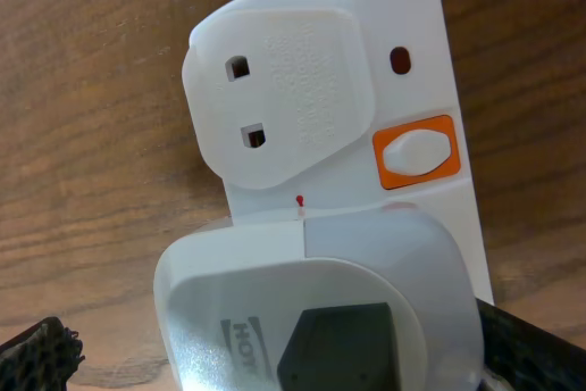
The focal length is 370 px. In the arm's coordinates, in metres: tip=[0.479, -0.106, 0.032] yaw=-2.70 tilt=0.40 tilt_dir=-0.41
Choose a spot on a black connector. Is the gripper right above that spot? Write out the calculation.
Black connector: at (337, 367)
Going straight down, the gripper lands at: (238, 337)
Error right in the picture ≈ 0.025 m
Error up in the picture ≈ 0.018 m (as if seen from straight overhead; perspective puts the point's pixel below the landing spot)
Picture right, in the arm's axes = (cos(yaw), sin(yaw)) = (cos(-2.70), sin(-2.70)) = (-0.904, -0.427)
Picture up, in the arm's axes = (-sin(yaw), cos(yaw)) = (0.427, -0.904)
Move = error right × picture right + error up × picture up = 0.025 × (-0.904, -0.427) + 0.018 × (0.427, -0.904) = (-0.015, -0.027) m
Target = tip + move = (0.479, -0.106) + (-0.015, -0.027) = (0.464, -0.133) m
Length of the move = √((-0.015)² + (-0.027)²) = 0.031 m
Lined up (within 0.02 m)? 0.031 ≥ 0.02, so no
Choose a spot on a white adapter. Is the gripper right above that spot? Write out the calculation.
White adapter: at (319, 81)
Going straight down, the gripper lands at: (238, 337)
Error right in the picture ≈ 0.017 m
Error up in the picture ≈ 0.065 m
Picture right, in the arm's axes = (cos(yaw), sin(yaw)) = (cos(-2.70), sin(-2.70)) = (-0.904, -0.427)
Picture up, in the arm's axes = (-sin(yaw), cos(yaw)) = (0.427, -0.904)
Move = error right × picture right + error up × picture up = 0.017 × (-0.904, -0.427) + 0.065 × (0.427, -0.904) = (0.012, -0.066) m
Target = tip + move = (0.479, -0.106) + (0.012, -0.066) = (0.491, -0.172) m
Length of the move = √(0.012² + (-0.066)²) = 0.067 m
Lined up (within 0.02 m)? 0.067 ≥ 0.02, so no
